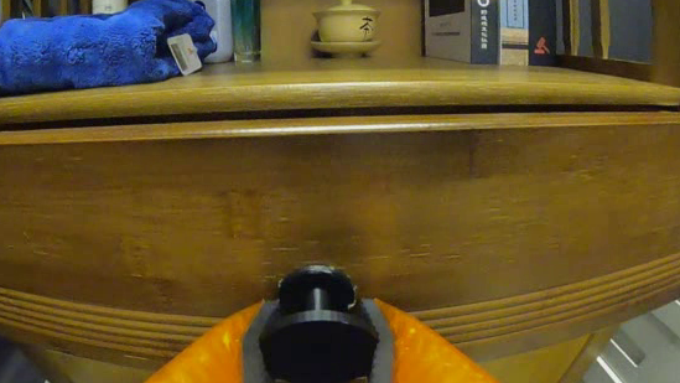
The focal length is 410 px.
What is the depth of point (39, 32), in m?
0.231
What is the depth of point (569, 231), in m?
0.159
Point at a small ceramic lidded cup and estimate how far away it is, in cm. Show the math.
Pixel: (346, 24)
Edge pixels: (316, 23), (376, 29)
Size in pixels = sqrt((376 - 316)^2 + (29 - 23)^2) = 60 px
Actual size ≈ 7.4 cm
Depth = focal length * actual size / size in pixels = 410 * 7.4 / 60 = 50.6 cm
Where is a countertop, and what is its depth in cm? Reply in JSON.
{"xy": [311, 92], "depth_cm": 20.8}
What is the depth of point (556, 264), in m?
0.164
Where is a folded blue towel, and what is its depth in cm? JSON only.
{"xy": [88, 48], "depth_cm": 23.0}
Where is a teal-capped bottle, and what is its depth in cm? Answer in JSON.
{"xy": [245, 6], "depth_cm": 46.5}
